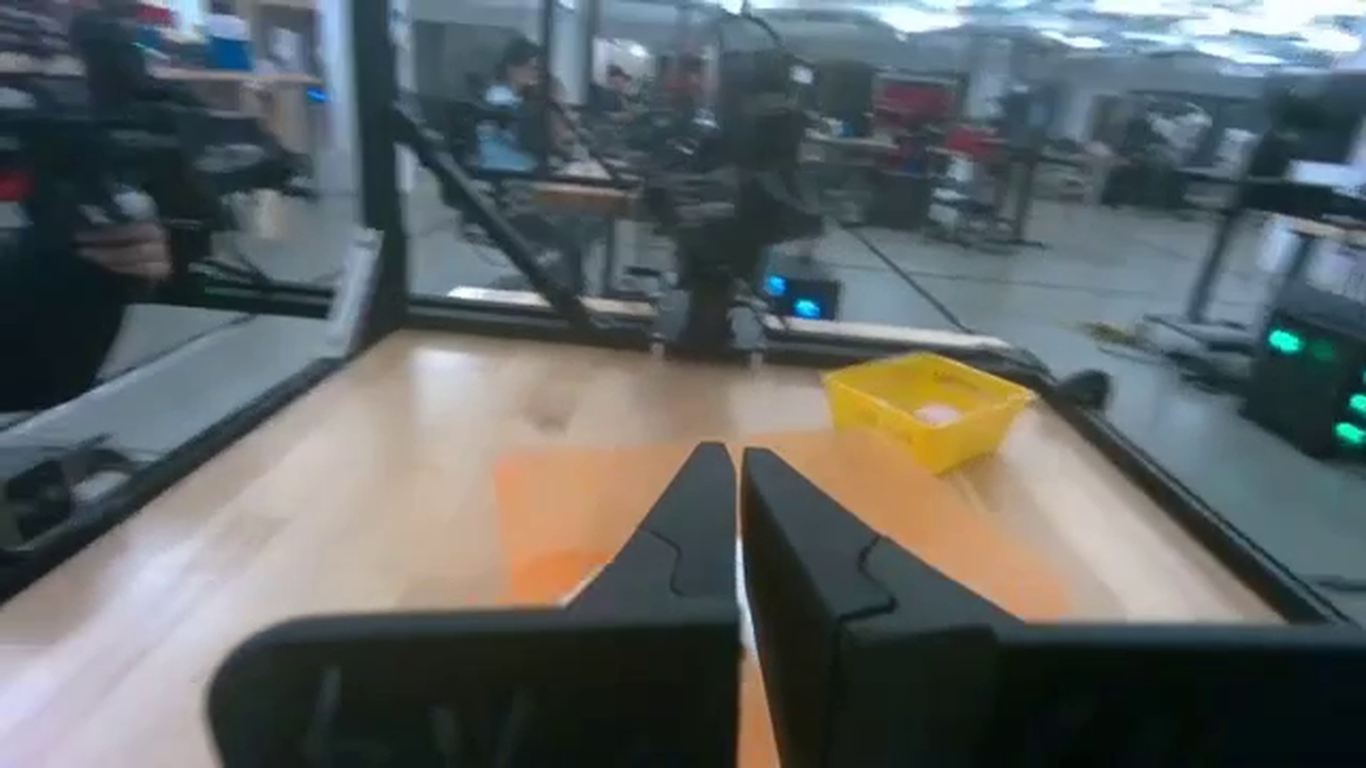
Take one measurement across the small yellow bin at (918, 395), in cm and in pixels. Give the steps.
Actual size ≈ 14.8 cm
Edge pixels: (834, 372), (1000, 438)
Apparent size = √((1000 - 834)² + (438 - 372)²) = 179 px
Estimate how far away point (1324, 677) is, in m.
0.037
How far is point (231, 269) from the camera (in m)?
0.785
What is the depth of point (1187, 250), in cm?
434.8
